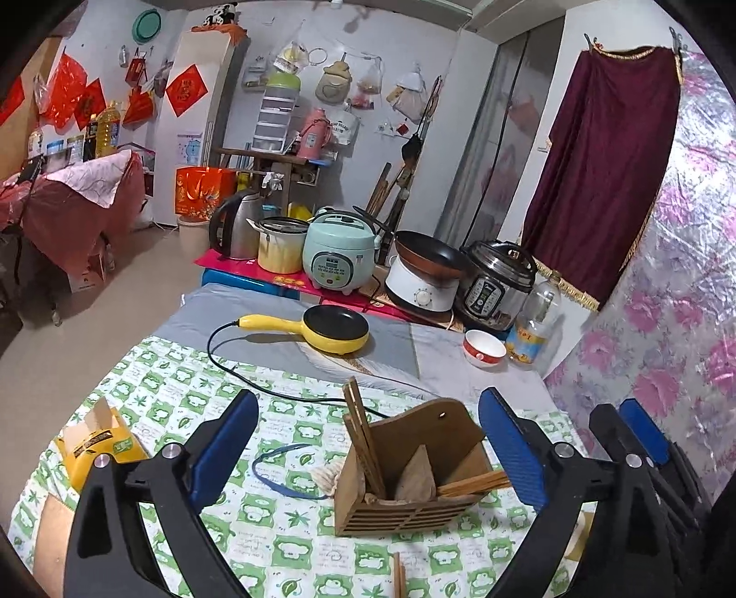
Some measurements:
Query: Determine whether the spot at pixel [256, 105] is positioned at a distance of less than 80 cm from the camera. Return JSON.
Result: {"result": false}
Query: In this picture, how far from the camera is the spot at pixel [351, 204]? Report lengths in centimeters. Return JSON.
Result: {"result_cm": 223.9}
Query: Of the spot at pixel [222, 510] and the spot at pixel [301, 382], is the latter farther from the camera? Return JSON.
Result: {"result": true}
Query: Is the spot at pixel [437, 472] in excess of 60 cm from the lens? Return JSON.
Result: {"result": false}
Query: Which is more close to camera, the spot at pixel [497, 85] or the spot at pixel [129, 324]? Return JSON.
Result: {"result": "spot at pixel [129, 324]"}
Query: The spot at pixel [437, 472] from the spot at pixel [497, 85], distance? Report lengths in centimeters. Return JSON.
Result: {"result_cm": 249.1}
Query: Any idea how far the spot at pixel [222, 510] is from the spot at pixel [351, 204]? Report lengths in centimeters. Return JSON.
Result: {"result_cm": 230.5}
Query: How far apart are the spot at pixel [256, 105] and the spot at pixel [129, 324] in real space, point to point? Report lengths in centimeters. Return JSON.
Result: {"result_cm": 187.0}
